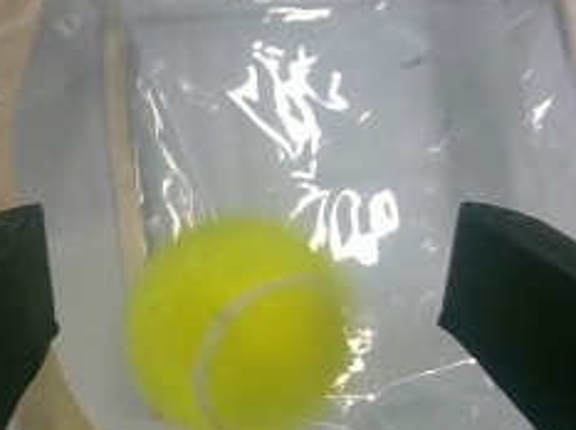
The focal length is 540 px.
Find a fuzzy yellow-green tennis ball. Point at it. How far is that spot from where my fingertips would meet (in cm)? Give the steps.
Where the fingertips would meet: at (254, 278), depth: about 11.2 cm
Fuzzy yellow-green tennis ball: at (241, 329), depth: about 25.2 cm
Forward = object depth - fingertip depth = 25.2 - 11.2 = 14.0 cm
Right of the fingertips: about 0.5 cm
Down from the fingertips: about 3.2 cm
Distance = sqrt(forward^2 + right^2 + down^2) = sqrt(14.0^2 + 0.5^2 + 3.2^2) = 14.4 cm
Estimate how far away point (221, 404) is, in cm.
24.7
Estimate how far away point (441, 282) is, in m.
0.259
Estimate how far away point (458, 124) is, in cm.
27.3
